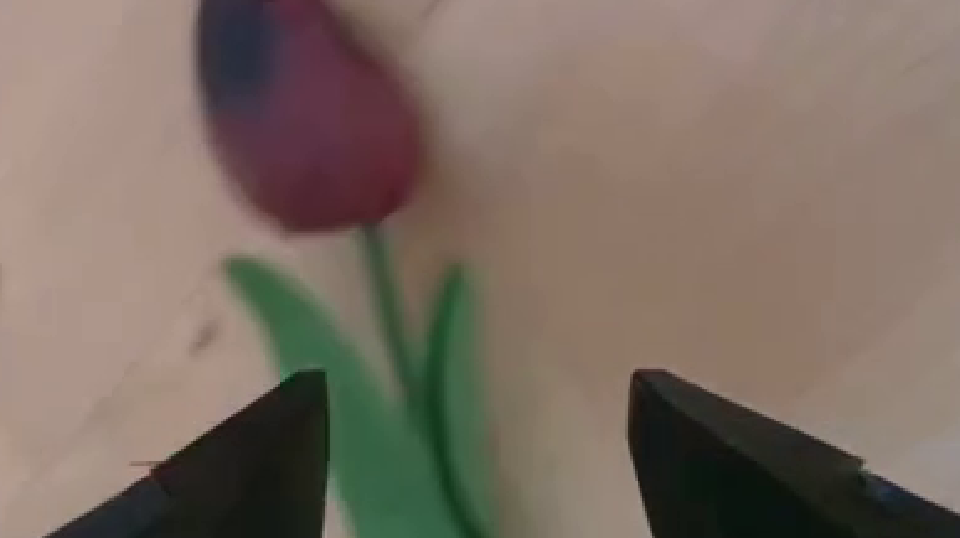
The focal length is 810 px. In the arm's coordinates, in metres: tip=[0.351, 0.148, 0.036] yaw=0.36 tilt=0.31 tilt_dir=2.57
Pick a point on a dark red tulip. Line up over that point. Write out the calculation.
Dark red tulip: pixel (306, 100)
Going straight down, the gripper lands at: (503, 359)
Error right in the picture ~ -0.028 m
Error up in the picture ~ 0.045 m
Picture right, in the arm's axes = (cos(yaw), sin(yaw)) = (cos(0.36), sin(0.36)) = (0.936, 0.352)
Picture up, in the arm's axes = (-sin(yaw), cos(yaw)) = (-0.352, 0.936)
Move = error right * picture right + error up * picture up = -0.028 * (0.936, 0.352) + 0.045 * (-0.352, 0.936) = (-0.042, 0.032) m
New position = tip + move = (0.351, 0.148) + (-0.042, 0.032) = (0.309, 0.180) m
Length of the move = sqrt((-0.042)**2 + 0.032**2) = 0.053 m
Lined up before moving (within 0.02 m)? 0.053 >= 0.02, so no
